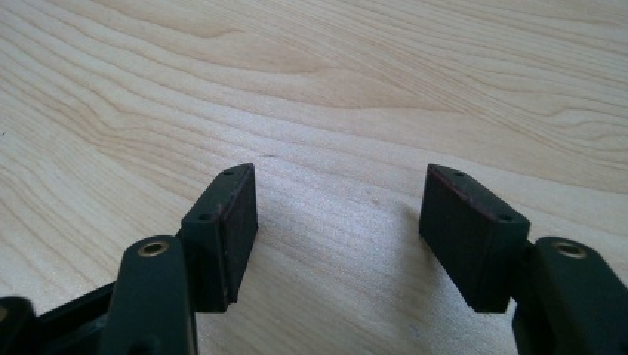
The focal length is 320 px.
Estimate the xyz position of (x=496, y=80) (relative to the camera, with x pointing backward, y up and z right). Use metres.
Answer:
(-0.146, 0.044, 0.084)

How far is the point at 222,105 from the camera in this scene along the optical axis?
0.14m

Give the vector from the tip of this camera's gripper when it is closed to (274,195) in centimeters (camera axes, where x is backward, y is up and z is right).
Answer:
(-0.8, 0.0, -2.3)

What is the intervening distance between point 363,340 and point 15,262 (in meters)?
0.12

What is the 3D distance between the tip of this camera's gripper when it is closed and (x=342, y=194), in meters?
0.008

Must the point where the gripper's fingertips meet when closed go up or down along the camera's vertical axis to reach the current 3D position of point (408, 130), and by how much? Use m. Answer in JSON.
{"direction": "up", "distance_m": 0.026}

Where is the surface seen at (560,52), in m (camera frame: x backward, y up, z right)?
(-0.154, 0.060, 0.119)

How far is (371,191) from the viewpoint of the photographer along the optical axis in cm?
12.1

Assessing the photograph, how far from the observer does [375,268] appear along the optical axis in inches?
4.25

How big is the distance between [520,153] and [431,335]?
0.08 metres

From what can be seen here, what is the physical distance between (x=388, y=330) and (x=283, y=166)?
0.07m

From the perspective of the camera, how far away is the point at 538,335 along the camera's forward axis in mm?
61

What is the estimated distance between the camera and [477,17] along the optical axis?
0.543ft

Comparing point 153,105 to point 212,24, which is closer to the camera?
point 153,105

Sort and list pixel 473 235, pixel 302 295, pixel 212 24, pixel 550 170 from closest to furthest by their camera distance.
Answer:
pixel 473 235 < pixel 302 295 < pixel 550 170 < pixel 212 24

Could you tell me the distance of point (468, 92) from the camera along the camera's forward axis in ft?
0.47

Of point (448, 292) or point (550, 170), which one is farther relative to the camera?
point (550, 170)

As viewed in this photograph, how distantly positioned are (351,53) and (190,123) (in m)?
0.08

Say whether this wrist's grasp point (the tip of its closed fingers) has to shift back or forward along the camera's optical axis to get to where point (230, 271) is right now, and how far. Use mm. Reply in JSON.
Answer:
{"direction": "back", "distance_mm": 40}

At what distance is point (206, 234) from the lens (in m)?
0.07

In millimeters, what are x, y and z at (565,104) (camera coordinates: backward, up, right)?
(-140, 32, 110)

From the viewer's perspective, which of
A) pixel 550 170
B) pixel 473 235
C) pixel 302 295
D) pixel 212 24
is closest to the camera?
pixel 473 235

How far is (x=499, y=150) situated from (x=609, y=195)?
0.136ft

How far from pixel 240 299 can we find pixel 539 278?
0.267ft

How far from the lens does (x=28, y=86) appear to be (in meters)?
0.14

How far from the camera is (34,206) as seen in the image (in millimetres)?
118

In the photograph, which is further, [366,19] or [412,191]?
[366,19]
